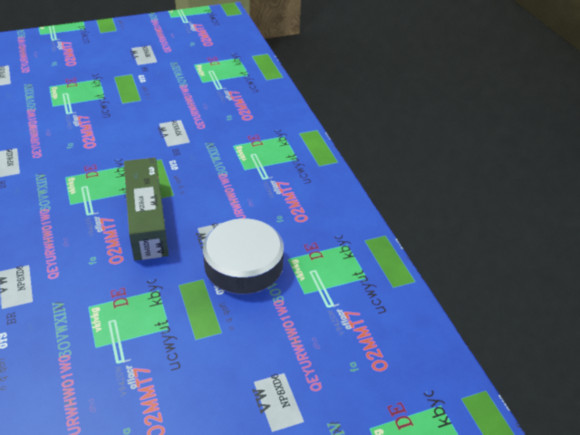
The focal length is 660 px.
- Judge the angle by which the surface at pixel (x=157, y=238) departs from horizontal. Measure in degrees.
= 90
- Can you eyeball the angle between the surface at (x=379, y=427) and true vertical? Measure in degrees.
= 90
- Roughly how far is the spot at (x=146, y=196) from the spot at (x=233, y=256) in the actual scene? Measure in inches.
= 5
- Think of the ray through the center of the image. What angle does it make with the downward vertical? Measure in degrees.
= 47
